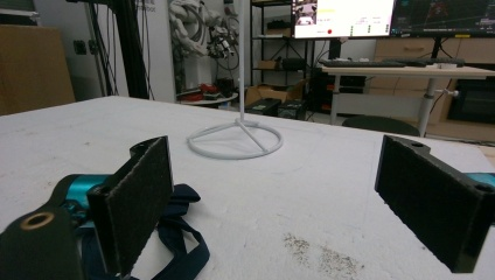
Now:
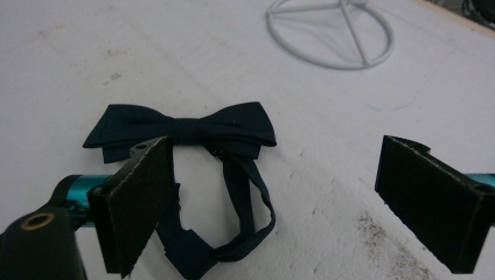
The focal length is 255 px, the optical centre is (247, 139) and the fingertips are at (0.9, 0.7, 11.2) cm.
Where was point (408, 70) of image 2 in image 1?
[296, 150]
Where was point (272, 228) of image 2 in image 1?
[206, 259]
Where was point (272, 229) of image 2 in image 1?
[207, 261]
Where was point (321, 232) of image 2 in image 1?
[254, 257]
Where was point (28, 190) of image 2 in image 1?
out of view
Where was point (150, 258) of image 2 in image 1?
out of view
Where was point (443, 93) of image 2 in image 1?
[324, 156]
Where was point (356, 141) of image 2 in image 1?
[270, 193]
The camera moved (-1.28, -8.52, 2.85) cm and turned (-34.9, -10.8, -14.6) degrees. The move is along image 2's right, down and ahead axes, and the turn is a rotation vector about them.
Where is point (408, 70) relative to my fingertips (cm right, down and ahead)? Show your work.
In image 1: (296, 150)
Lens distortion: small
With the camera's turn undone = (296, 150) rotated by (34.9, 10.8, 14.6) degrees = (380, -2)
Parallax in y = -2 - 70 = -72 px
Pixels from centre = -2 - 139 = -141 px
Depth = (focal length * move down - pixels from centre * move ahead) / parallax = (255 * (-8.52) - (-141) * 2.85) / (-72) = (-2172.6 - (-401.85)) / (-72) = -1770.75 / (-72) = 24.6 cm
Right of the camera ~ 15.7 cm
Down from the camera ~ -6.8 cm
From the fingertips = (right, down, depth) - fingertips = (15.7, -6.8, 24.6) - (0.9, 0.7, 11.2) = (14.8, -7.5, 13.4) cm
If I closed now, would that point be between the fingertips? no
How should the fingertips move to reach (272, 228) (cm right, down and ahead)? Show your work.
In image 1: (206, 259)
Lens distortion: small
With the camera's turn undone = (206, 259) rotated by (34.9, 10.8, 14.6) degrees = (250, 89)
Parallax in y = 89 - 228 = -139 px
Pixels from centre = 89 - 139 = -50 px
Depth = (focal length * move down - pixels from centre * move ahead) / parallax = (255 * (-8.52) - (-50) * 2.85) / (-139) = (-2172.6 - (-142.5)) / (-139) = -2030.1 / (-139) = 14.6 cm
Right of the camera = (x - centre x) * depth / focal length = (272 - 247) * 14.6 / 255 = 1.4 cm
Down from the camera = (y - centre y) * depth / focal length = (228 - 139) * 14.6 / 255 = 5.1 cm
From the fingertips = (right, down, depth) - fingertips = (1.4, 5.1, 14.6) - (0.9, 0.7, 11.2) = (0.5, 4.4, 3.4) cm
If I closed now, would that point be between the fingertips? no
